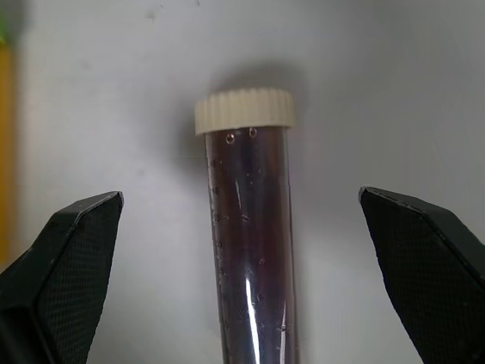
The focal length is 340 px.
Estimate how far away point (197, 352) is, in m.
0.137
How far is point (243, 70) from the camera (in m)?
0.134
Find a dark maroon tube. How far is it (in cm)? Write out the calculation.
Location: (250, 239)
Opposite edges: (211, 233), (291, 232)
Size in the image = sqrt((291 - 211)**2 + (233 - 232)**2) = 80 px
True size ~ 2.8 cm
Depth = focal length * true size / size in the image = 340 * 2.8 / 80 = 11.9 cm
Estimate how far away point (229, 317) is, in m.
0.118
